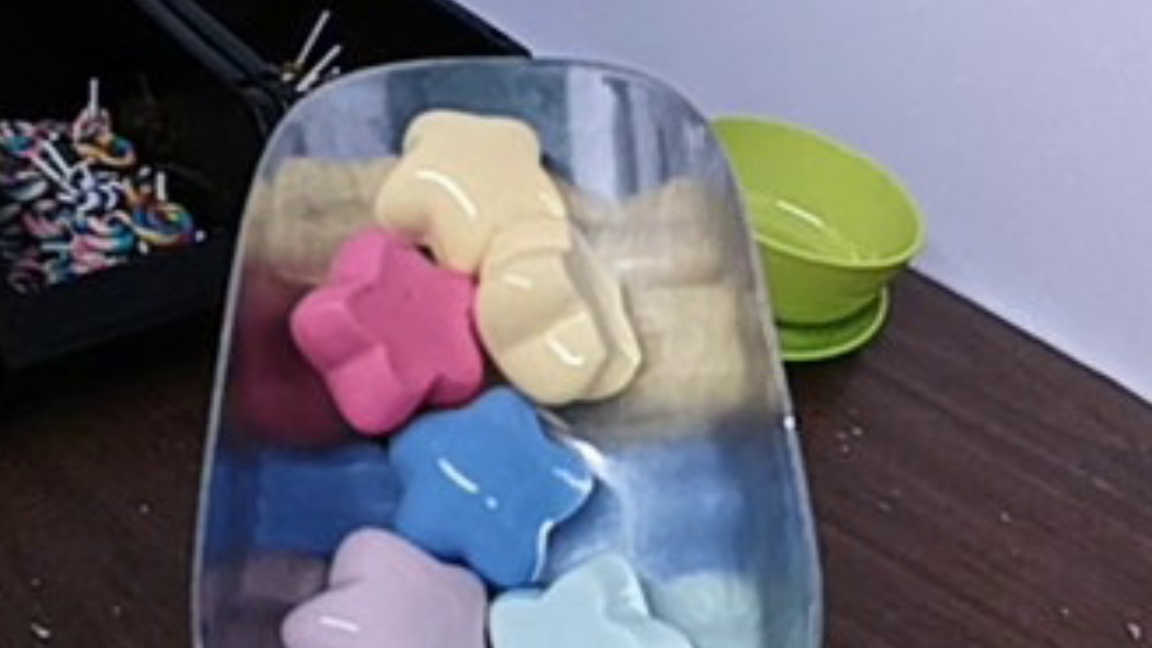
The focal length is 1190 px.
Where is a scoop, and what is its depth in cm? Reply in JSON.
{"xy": [695, 450], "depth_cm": 13.1}
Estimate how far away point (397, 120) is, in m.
0.151
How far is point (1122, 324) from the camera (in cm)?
52.8
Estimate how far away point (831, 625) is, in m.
0.374
